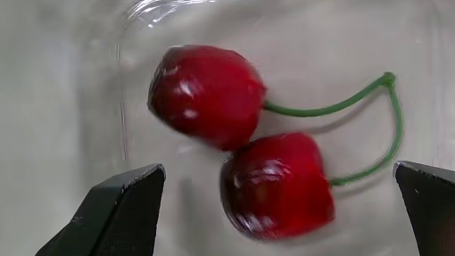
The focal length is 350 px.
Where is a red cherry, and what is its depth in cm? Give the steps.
Position in the image: (206, 89)
Endpoints: (156, 70), (259, 113)
Apparent size = sqrt((259 - 156)^2 + (113 - 70)^2) = 112 px
Physical size ≈ 3.0 cm
Distance = focal length * physical size / apparent size = 350 * 3.0 / 112 = 9.4 cm
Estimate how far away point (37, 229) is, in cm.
12.2
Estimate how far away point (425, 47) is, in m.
0.11
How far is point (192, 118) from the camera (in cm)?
9.0
